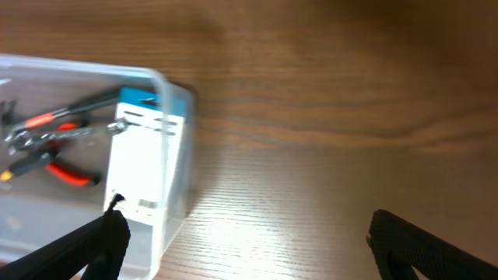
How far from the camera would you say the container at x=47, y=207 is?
33.7 cm or so.

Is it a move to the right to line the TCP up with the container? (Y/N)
N

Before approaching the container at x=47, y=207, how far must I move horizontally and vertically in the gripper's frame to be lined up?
The gripper should go 26.9 cm to the left and 15.3 cm down.

